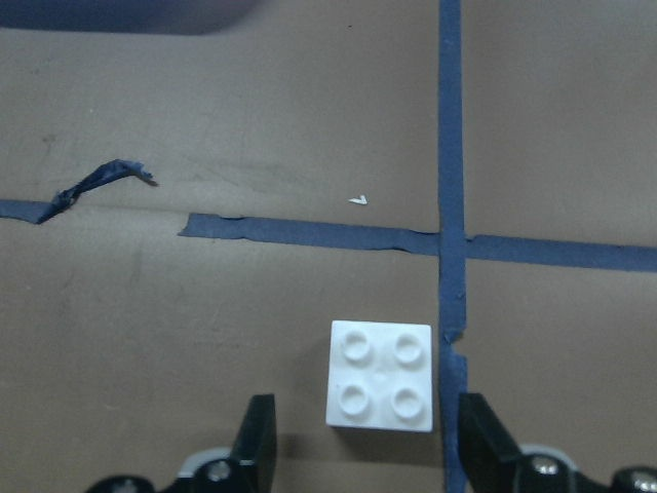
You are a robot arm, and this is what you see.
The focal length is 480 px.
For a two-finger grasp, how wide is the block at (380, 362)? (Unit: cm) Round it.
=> 3 cm
